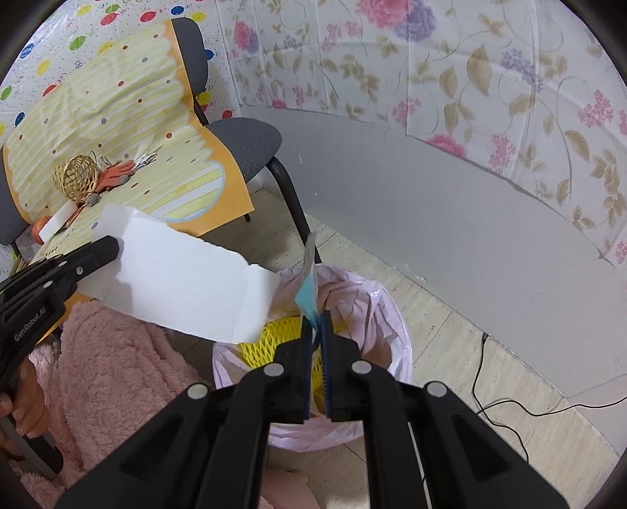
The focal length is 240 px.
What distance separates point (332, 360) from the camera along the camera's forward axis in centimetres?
8.5

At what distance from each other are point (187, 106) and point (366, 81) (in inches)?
16.48

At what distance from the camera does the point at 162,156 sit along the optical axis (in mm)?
368

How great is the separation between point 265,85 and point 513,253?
784 mm

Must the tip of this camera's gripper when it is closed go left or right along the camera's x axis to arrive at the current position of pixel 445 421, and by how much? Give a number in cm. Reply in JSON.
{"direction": "right", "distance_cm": 3.6}

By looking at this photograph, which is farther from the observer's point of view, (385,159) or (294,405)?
(385,159)

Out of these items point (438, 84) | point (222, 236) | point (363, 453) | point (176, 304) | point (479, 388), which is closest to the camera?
point (176, 304)

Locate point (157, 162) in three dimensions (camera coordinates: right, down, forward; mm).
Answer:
(-291, -191, 353)

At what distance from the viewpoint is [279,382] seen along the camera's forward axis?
0.072 m

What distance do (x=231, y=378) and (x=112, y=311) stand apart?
0.609 ft

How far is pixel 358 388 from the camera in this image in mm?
72

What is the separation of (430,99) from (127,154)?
66.5 cm

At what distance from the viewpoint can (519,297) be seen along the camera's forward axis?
379mm

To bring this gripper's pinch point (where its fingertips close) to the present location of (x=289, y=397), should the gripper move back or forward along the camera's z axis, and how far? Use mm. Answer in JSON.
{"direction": "back", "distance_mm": 61}

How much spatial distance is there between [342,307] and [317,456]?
0.362 m

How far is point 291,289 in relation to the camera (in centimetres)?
39.2

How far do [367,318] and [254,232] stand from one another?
647mm

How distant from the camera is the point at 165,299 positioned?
16.0 cm

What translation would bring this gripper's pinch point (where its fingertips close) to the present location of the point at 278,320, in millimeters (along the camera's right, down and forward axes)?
(-61, 60, 278)

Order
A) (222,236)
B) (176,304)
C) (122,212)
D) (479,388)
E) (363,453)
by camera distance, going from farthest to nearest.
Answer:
1. (222,236)
2. (479,388)
3. (363,453)
4. (176,304)
5. (122,212)

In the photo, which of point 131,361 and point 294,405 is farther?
point 131,361

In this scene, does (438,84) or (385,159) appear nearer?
(438,84)

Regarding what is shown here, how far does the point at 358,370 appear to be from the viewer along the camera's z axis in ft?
0.247

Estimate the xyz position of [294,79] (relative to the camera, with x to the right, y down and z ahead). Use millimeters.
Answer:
(-49, -480, 489)

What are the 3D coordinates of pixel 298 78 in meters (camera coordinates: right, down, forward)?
(-0.036, -0.470, 0.477)

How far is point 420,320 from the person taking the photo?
1.943 feet

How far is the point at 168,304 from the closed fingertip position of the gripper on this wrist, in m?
0.118
